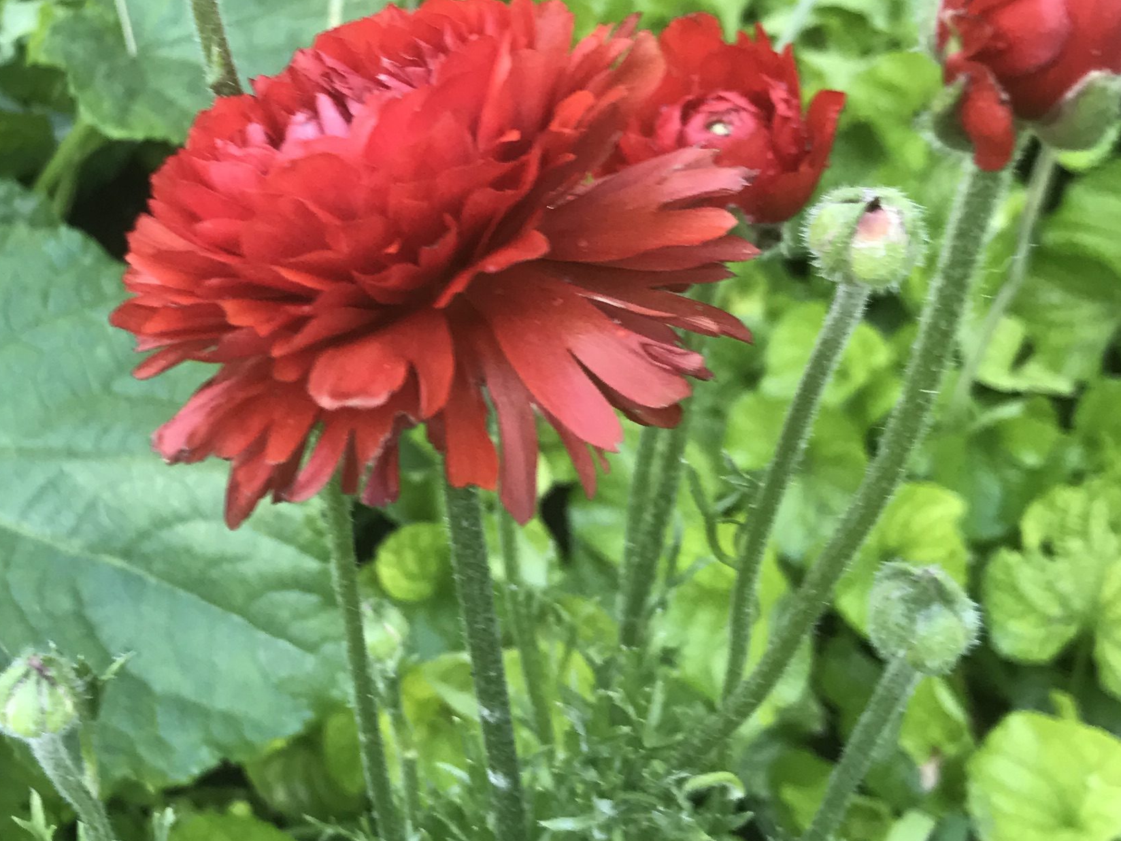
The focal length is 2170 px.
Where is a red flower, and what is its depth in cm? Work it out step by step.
Position in the image: (426, 254)
Endpoints: (135, 336), (744, 172)
Size in the image = √((744 - 135)² + (336 - 172)²) = 631 px
Actual size ≈ 7.4 cm
Depth = focal length · actual size / size in the image = 2170 · 7.4 / 631 = 25.4 cm
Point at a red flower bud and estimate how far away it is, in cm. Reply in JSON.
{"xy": [1062, 2], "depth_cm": 24.9}
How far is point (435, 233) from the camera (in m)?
0.247
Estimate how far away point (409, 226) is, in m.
0.245
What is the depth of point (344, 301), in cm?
24.9
